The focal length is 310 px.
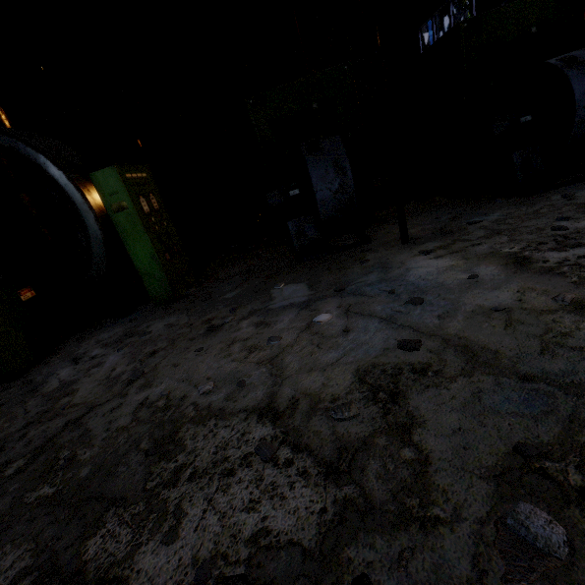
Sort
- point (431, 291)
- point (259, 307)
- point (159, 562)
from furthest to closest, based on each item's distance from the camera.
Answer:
point (259, 307) → point (431, 291) → point (159, 562)

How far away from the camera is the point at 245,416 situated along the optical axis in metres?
2.44

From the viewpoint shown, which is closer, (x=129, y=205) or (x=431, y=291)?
(x=431, y=291)

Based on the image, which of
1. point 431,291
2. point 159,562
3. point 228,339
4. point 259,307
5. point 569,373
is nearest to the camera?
point 159,562

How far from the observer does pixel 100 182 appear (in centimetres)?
504

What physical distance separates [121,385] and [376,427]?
286 cm

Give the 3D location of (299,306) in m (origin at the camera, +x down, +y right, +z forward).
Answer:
(0.18, 0.09, 4.06)

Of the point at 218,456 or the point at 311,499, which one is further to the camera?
the point at 218,456

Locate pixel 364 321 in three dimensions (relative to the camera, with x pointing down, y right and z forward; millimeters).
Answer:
(306, 734, 3245)

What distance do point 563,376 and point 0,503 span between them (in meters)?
4.06

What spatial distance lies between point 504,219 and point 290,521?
5036 mm

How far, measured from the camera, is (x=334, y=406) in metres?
2.24

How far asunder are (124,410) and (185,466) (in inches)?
48.6

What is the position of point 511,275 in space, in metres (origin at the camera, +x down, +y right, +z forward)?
(-0.17, 2.22, 3.26)

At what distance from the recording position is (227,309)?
185 inches

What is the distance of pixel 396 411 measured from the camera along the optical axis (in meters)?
2.08

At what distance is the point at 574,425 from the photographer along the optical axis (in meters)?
1.68

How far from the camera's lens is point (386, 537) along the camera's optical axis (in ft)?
4.70

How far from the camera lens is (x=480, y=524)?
1.38 meters

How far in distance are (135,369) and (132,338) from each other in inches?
44.8

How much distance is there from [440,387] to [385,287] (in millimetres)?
1825

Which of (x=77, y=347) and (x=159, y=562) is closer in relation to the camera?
(x=159, y=562)

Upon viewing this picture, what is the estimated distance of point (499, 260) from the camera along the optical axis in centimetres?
365
